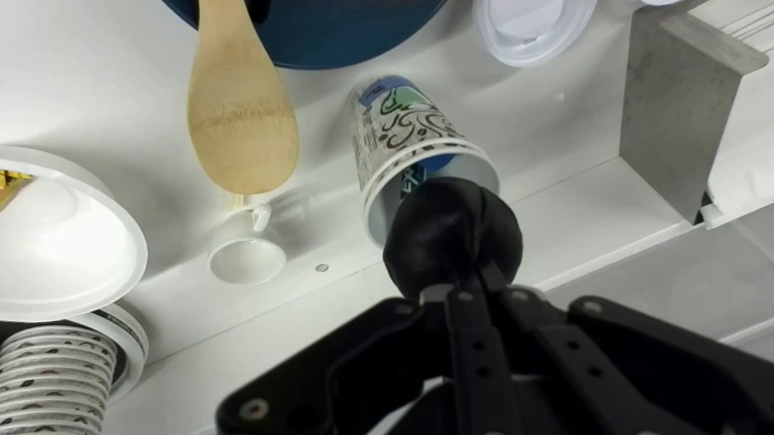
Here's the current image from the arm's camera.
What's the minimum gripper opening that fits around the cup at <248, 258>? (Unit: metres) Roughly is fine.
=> 0.06
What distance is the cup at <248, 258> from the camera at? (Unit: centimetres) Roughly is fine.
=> 39
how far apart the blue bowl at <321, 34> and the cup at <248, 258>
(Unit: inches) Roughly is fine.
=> 9
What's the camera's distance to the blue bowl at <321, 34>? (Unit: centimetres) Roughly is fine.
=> 25
